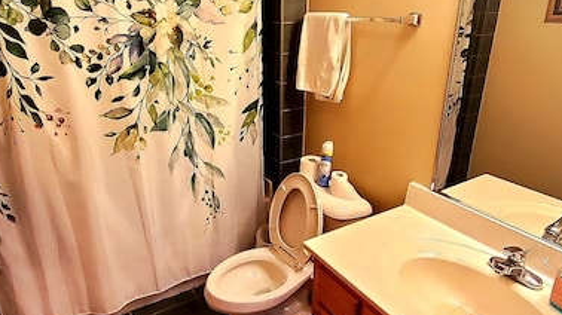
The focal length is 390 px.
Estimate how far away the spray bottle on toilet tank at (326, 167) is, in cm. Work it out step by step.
Endpoints: (329, 140), (322, 187)
Physical size ≈ 22.0 cm
Apparent size = sqrt((329 - 322)^2 + (187 - 140)^2) = 48 px
Depth = focal length * physical size / apparent size = 390 * 22.0 / 48 = 178.8 cm
